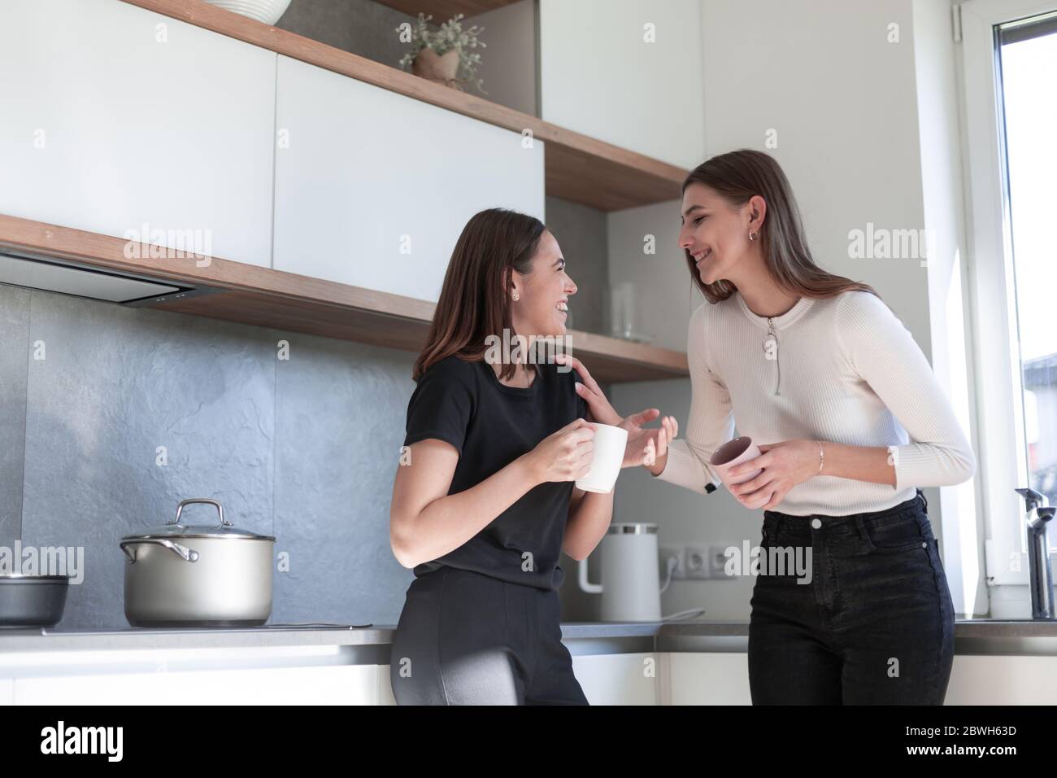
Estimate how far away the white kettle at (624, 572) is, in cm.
273.2
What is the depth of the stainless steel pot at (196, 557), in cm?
176.6
